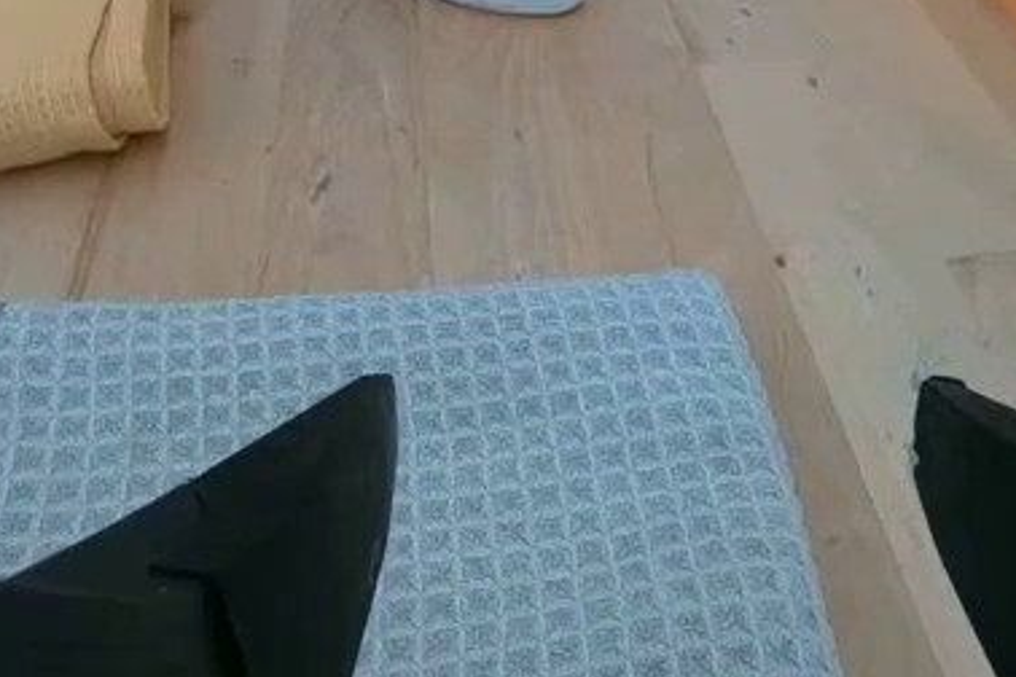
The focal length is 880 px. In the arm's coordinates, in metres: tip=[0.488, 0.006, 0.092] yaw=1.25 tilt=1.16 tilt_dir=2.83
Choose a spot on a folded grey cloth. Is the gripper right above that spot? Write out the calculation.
Folded grey cloth: at (522, 490)
Going straight down, the gripper lands at: (653, 628)
Gap right in the image ≈ -0.025 m
Gap up in the image ≈ 0.027 m
Image right, in the arm's axes = (cos(yaw), sin(yaw)) = (cos(1.25), sin(1.25)) = (0.315, 0.949)
Image up, in the arm's axes = (-sin(yaw), cos(yaw)) = (-0.949, 0.315)
Move = gap right × image right + gap up × image up = -0.025 × (0.315, 0.949) + 0.027 × (-0.949, 0.315) = (-0.033, -0.015) m
Goal = tip + move = (0.488, 0.006) + (-0.033, -0.015) = (0.455, -0.009) m
Length of the move = √((-0.033)² + (-0.015)²) = 0.036 m
Lined up (within 0.02 m)? 0.036 ≥ 0.02, so no
